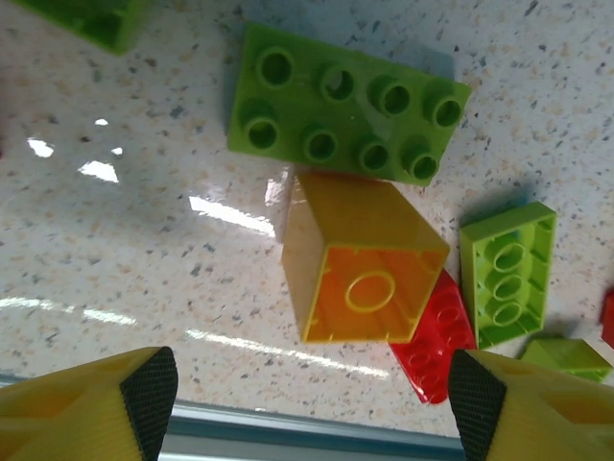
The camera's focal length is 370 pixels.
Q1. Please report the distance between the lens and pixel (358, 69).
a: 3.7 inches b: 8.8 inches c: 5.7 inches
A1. a

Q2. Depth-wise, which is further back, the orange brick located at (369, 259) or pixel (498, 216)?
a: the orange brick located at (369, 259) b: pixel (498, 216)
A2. b

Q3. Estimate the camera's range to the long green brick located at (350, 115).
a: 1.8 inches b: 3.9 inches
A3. b

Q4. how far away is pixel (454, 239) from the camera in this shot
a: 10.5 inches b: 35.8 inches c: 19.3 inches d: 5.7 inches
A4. d

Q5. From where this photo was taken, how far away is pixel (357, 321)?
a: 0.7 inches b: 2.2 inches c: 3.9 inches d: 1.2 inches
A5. c

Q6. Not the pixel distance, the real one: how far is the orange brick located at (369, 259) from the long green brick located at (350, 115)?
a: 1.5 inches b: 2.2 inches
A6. a

